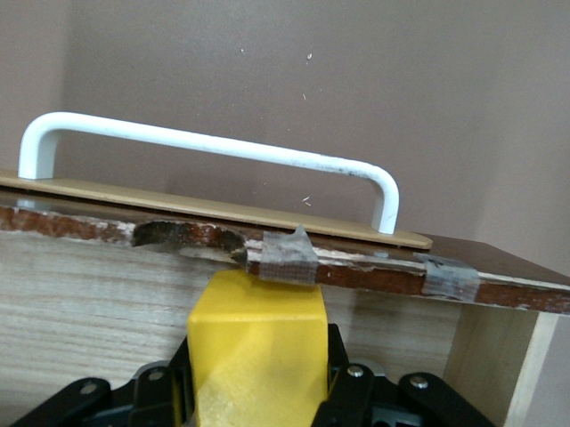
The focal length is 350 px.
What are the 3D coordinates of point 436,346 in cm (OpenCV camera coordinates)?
(9.1, 8.0, 20.9)

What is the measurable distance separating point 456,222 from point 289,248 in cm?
25.3

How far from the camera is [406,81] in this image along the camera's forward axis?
0.956 feet

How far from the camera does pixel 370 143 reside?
0.987 feet

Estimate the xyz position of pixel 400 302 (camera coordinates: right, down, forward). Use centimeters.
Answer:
(6.6, 5.1, 20.1)

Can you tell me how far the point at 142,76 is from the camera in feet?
0.912

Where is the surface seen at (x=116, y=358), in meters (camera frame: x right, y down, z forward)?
(-0.098, 0.083, 0.196)

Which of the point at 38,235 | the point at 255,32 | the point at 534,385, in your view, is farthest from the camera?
the point at 255,32

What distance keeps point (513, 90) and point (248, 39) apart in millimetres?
233

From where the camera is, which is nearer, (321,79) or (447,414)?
(447,414)

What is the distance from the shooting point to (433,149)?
1.002ft

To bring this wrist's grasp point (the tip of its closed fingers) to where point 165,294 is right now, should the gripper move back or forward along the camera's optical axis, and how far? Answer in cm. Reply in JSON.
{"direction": "forward", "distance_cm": 2.6}

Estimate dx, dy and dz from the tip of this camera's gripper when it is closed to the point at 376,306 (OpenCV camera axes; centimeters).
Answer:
(6.3, -0.6, 3.6)

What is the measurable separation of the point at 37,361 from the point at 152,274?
0.085m

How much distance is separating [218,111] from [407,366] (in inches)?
9.26

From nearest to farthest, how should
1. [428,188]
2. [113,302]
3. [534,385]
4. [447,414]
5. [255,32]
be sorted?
[447,414] < [534,385] < [113,302] < [255,32] < [428,188]

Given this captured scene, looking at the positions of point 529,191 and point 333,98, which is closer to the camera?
point 333,98

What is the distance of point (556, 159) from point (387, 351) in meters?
0.256

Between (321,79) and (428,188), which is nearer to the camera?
(321,79)

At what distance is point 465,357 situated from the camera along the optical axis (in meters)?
0.196

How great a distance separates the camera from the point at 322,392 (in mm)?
128

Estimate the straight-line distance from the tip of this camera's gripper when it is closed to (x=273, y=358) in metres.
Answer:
0.039

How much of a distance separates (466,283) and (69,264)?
0.192 metres

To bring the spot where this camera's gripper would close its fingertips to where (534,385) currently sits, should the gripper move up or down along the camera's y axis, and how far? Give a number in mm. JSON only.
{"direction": "down", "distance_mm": 20}

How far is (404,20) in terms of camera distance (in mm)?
281

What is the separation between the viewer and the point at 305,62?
0.284 meters

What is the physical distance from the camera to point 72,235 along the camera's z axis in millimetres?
114
